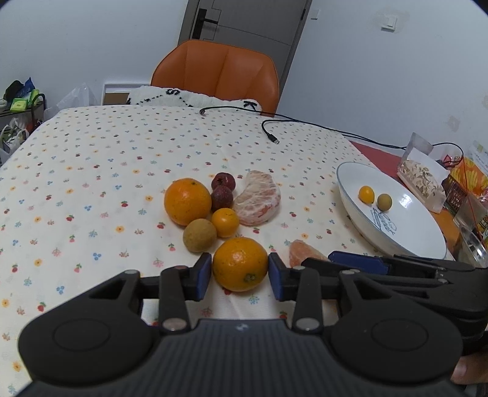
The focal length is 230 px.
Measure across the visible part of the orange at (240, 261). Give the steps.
Physical size ~ 3.7 cm
Edges: (240, 237), (240, 291)
Size in the image = 291 - 237 = 54 px
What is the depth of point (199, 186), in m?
0.19
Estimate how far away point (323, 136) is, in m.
0.52
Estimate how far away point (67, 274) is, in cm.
12.6
